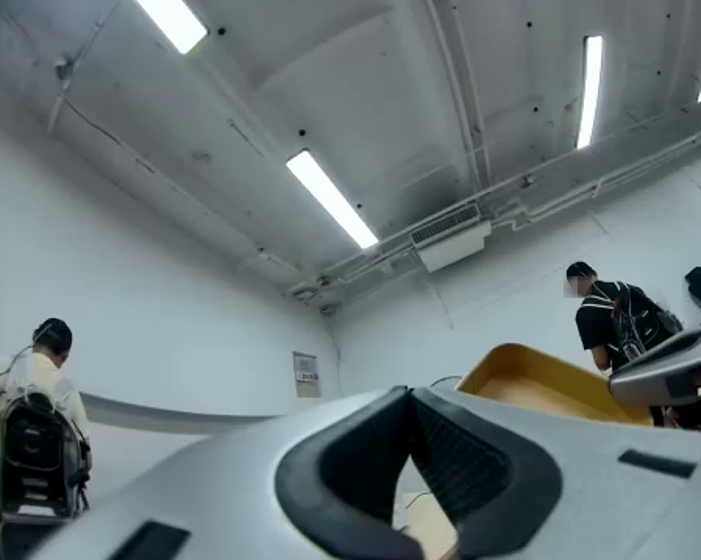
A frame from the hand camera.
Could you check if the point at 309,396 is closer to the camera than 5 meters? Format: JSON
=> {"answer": true}
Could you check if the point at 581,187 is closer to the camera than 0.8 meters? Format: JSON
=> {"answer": false}
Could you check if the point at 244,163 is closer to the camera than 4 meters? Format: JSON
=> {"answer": true}
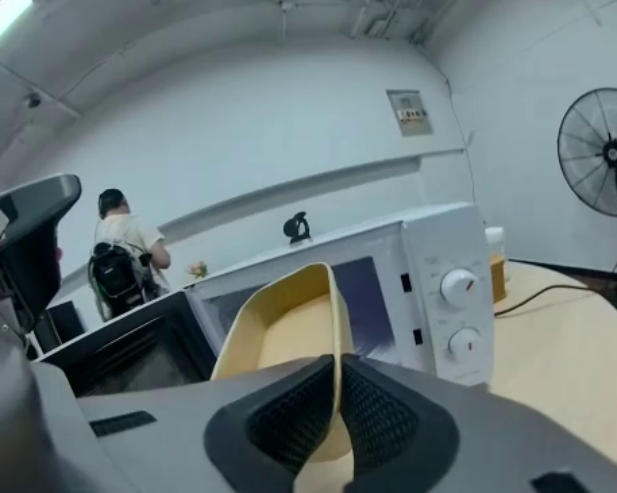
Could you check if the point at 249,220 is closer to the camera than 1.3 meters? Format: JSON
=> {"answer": false}
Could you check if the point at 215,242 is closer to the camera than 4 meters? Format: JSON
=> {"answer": true}
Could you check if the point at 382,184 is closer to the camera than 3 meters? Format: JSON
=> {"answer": true}
